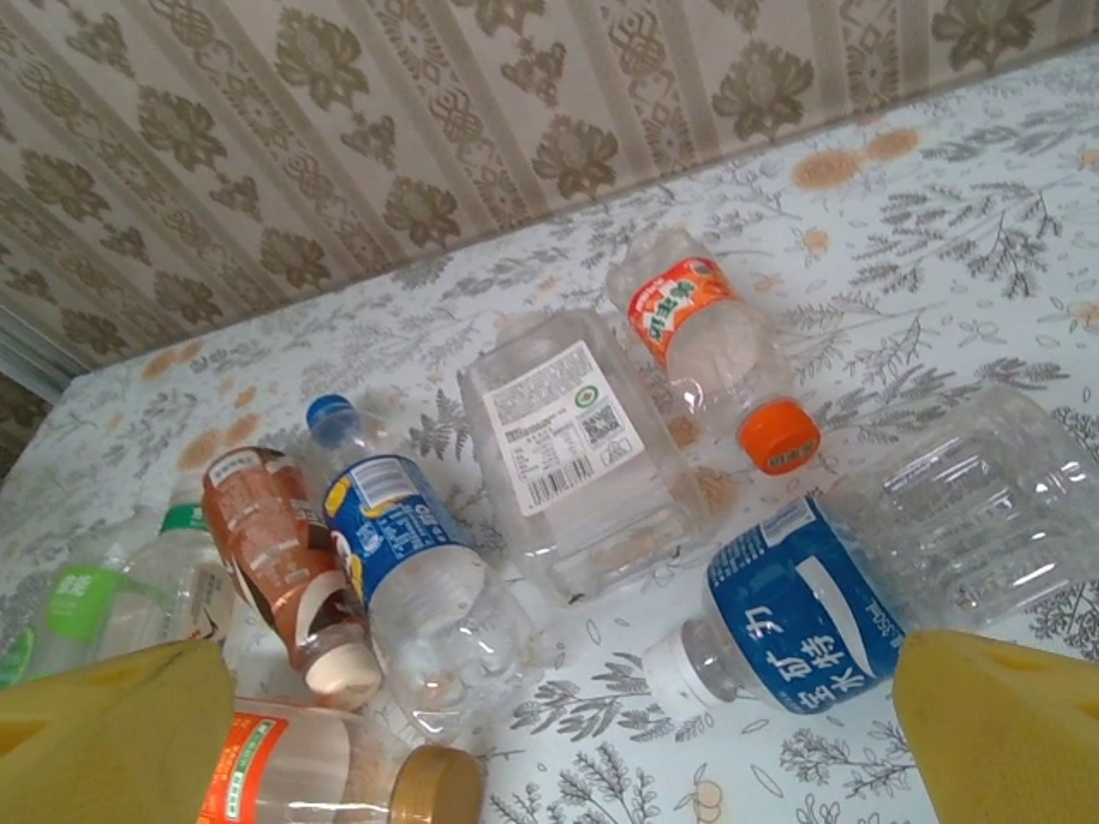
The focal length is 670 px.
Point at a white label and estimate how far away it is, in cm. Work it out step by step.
Pixel: (562, 428)
Opposite edges: (506, 457), (613, 395)
Size in the image = √((613 - 506)² + (457 - 395)²) = 124 px
Real size ≈ 5.7 cm
Depth = focal length · real size / size in the image = 670 · 5.7 / 124 = 30.8 cm
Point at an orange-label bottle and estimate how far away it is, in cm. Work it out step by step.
Pixel: (692, 284)
Opposite edges: (641, 337), (719, 267)
Size in the image = √((719 - 641)² + (337 - 267)²) = 105 px
Real size ≈ 5.2 cm
Depth = focal length · real size / size in the image = 670 · 5.2 / 105 = 33.2 cm
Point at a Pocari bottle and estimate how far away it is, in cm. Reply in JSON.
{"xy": [971, 524], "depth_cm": 19.9}
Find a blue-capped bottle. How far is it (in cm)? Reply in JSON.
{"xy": [455, 642], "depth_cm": 26.3}
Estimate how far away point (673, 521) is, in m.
0.277
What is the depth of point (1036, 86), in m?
0.391
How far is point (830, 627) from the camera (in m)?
0.209
